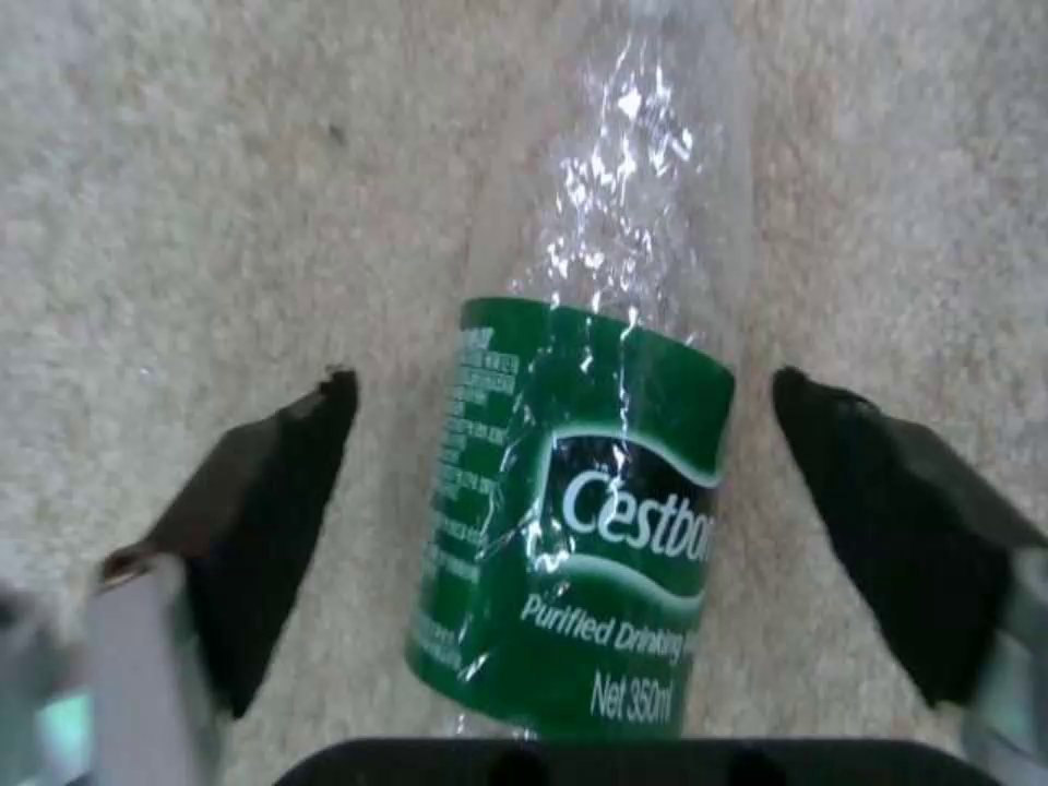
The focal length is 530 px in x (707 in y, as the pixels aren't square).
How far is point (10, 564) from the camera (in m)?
0.163
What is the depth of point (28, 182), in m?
0.165
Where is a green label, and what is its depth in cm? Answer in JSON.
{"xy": [555, 623], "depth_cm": 9.0}
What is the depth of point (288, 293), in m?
0.158
